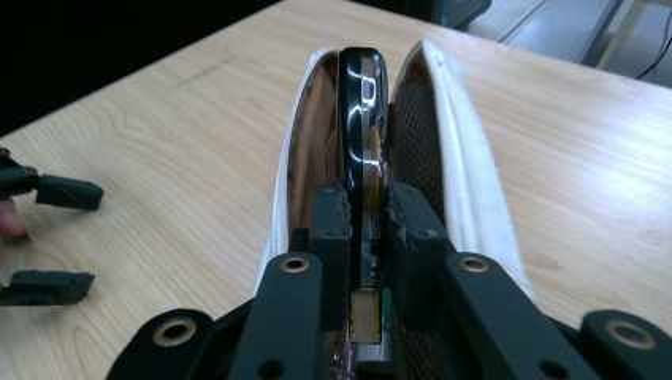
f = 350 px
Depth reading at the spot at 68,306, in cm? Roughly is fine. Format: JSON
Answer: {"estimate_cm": 22}
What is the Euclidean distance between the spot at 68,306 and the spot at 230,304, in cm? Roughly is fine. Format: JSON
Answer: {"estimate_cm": 11}
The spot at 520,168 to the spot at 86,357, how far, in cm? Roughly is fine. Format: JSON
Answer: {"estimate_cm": 32}
